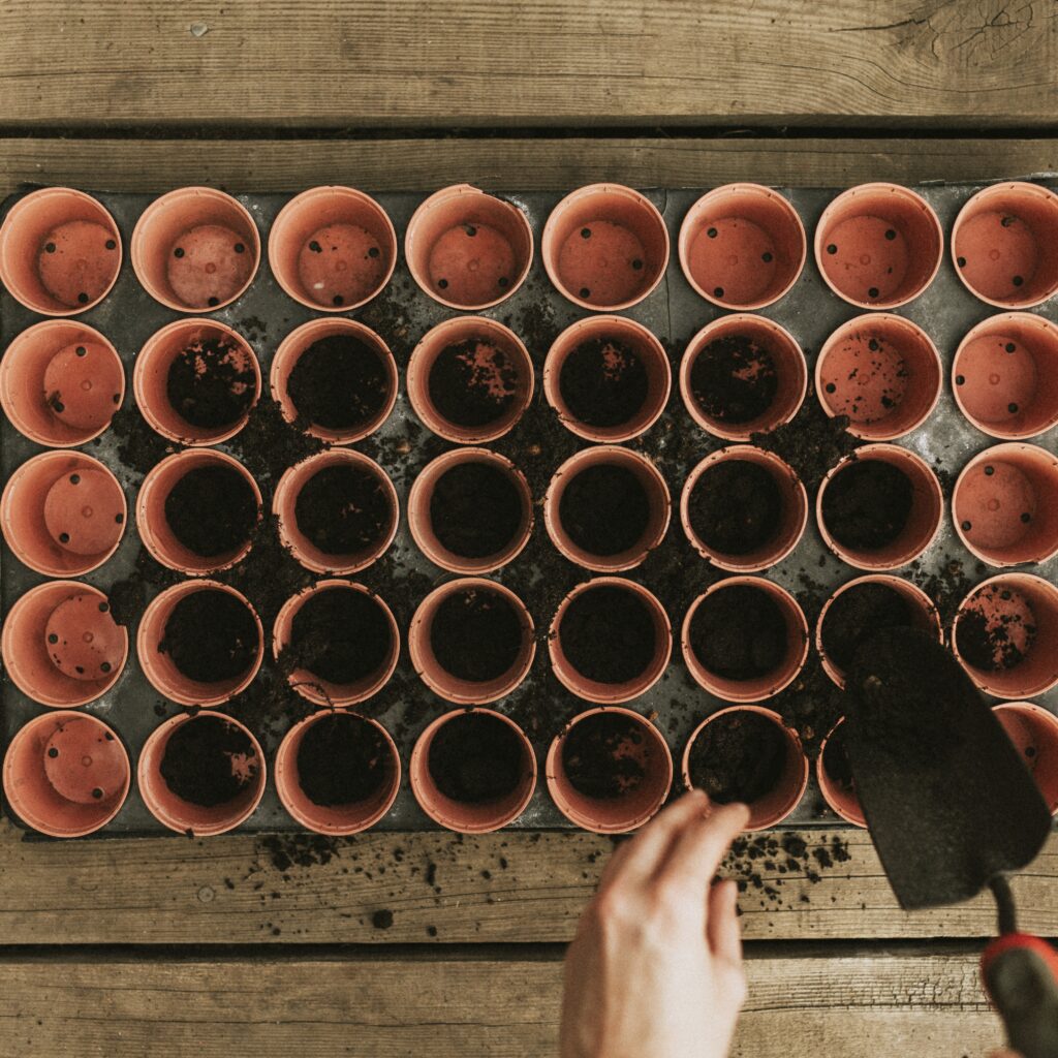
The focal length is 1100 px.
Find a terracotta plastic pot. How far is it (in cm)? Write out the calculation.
Location: (333, 249)
Edge pixels: (268, 243), (396, 254)
Size in pixels = √((396 - 268)² + (254 - 243)²) = 128 px
True size ≈ 6.5 cm
Distance from the camera = focal length × true size / size in pixels = 1100 × 6.5 / 128 = 55.9 cm
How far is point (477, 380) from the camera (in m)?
0.542
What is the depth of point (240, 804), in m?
0.537
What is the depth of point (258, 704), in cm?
52.5
